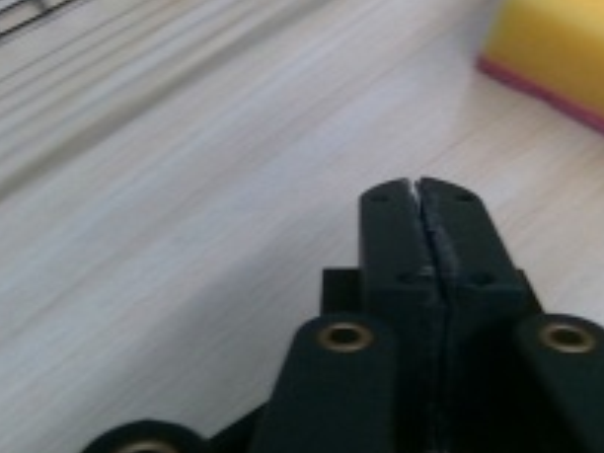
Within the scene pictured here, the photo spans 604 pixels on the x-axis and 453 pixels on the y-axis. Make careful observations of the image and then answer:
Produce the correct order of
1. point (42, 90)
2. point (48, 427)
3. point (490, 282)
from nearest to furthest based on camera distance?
point (490, 282) < point (48, 427) < point (42, 90)

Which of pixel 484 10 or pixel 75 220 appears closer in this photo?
pixel 75 220

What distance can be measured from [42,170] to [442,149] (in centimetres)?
9.3

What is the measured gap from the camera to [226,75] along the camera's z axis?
0.521 ft

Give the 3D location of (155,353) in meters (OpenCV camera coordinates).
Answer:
(-0.029, 0.026, 0.135)

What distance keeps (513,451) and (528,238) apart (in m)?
0.081

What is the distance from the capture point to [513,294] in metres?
0.075

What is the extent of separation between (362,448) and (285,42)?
12.7cm

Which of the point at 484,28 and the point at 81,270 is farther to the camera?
the point at 484,28

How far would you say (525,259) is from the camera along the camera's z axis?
14.4cm

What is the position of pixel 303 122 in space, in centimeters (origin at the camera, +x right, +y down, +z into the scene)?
(0.1, -2.5, 15.5)

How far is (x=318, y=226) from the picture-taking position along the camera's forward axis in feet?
0.477

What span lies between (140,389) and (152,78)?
73mm

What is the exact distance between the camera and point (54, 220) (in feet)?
0.472

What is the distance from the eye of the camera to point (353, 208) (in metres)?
0.147

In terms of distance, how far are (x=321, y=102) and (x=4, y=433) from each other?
0.319 ft

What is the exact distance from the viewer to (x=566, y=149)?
155 mm

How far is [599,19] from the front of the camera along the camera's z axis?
13.8 centimetres

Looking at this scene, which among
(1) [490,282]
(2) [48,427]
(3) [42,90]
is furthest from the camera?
(3) [42,90]

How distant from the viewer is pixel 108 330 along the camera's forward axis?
0.446 feet

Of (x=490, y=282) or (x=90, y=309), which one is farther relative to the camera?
(x=90, y=309)

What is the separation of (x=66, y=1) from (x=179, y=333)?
0.091m

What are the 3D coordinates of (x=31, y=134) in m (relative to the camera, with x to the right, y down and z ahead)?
(-0.062, -0.021, 0.151)
